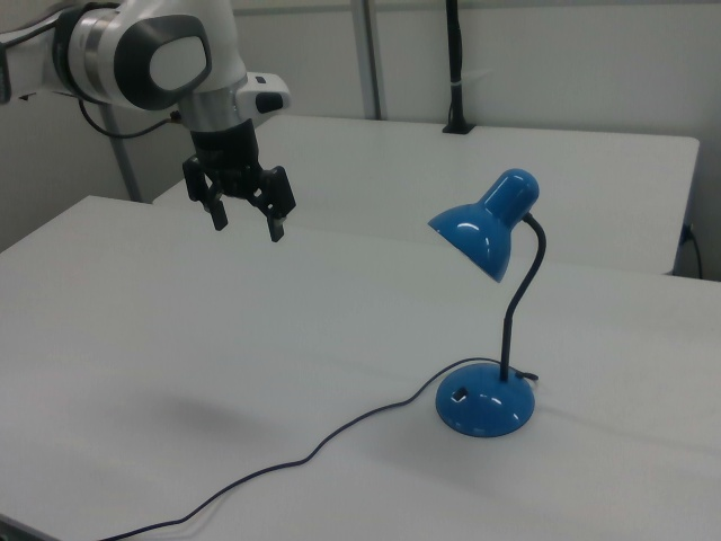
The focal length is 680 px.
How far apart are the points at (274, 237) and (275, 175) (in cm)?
9.2
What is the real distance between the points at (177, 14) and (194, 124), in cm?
13.2
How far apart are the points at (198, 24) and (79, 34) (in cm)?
11.7
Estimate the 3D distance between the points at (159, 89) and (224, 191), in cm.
21.6
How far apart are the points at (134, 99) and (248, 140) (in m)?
0.17
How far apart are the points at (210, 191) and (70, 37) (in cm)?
25.4
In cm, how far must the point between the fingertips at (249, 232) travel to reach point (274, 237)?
5.1
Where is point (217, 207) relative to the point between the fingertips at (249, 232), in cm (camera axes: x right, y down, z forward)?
-4.2, -3.3, 0.0
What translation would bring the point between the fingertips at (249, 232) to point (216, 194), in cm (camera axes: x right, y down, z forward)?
-3.6, -4.7, -3.8
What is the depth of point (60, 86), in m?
0.72
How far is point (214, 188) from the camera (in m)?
0.87
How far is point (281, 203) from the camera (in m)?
0.84
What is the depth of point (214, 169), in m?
0.82
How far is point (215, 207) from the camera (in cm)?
91.4
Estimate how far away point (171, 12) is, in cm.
68.1
